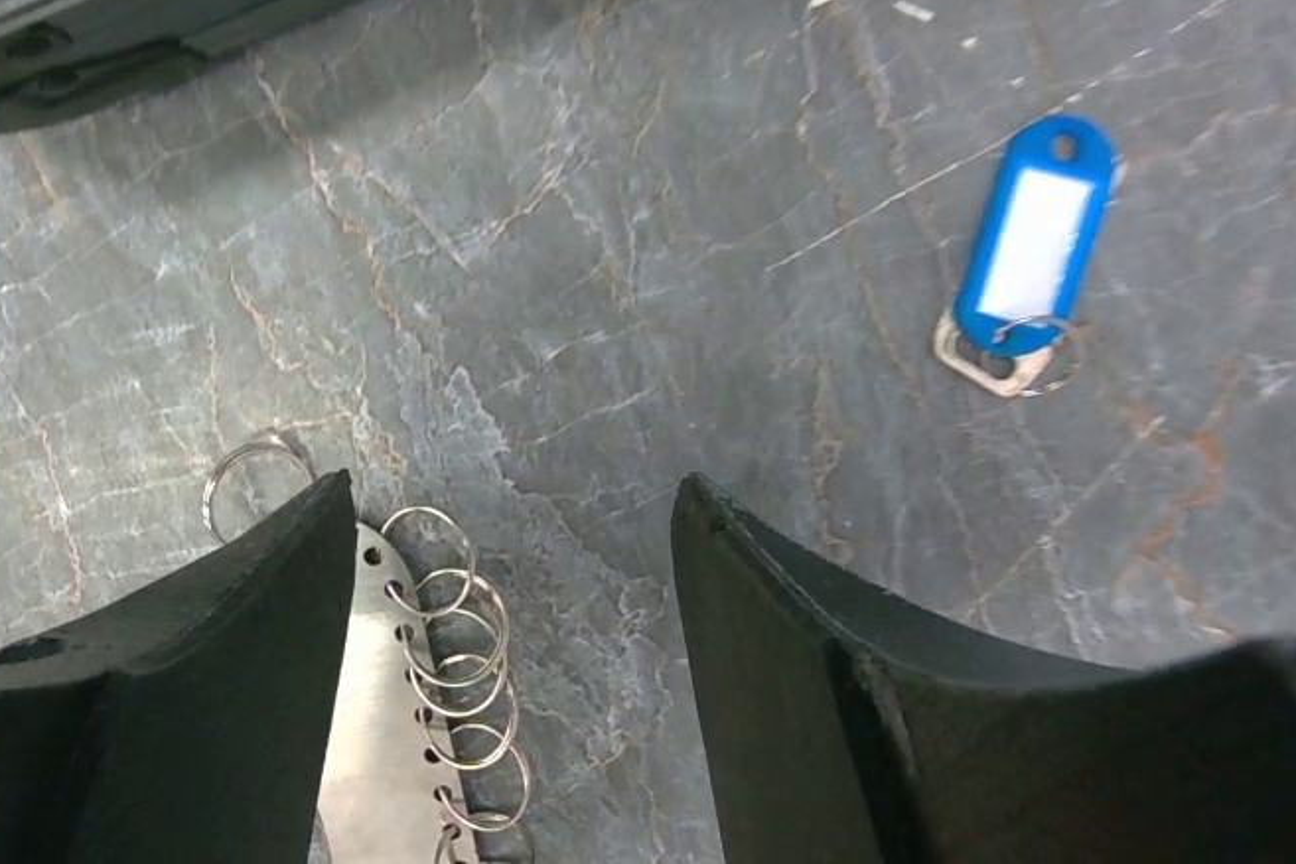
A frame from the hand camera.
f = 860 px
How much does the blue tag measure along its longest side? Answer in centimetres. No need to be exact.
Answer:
5 cm
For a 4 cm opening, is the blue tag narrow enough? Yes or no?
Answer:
yes
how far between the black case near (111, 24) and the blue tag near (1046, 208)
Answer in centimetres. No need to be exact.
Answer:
17 cm
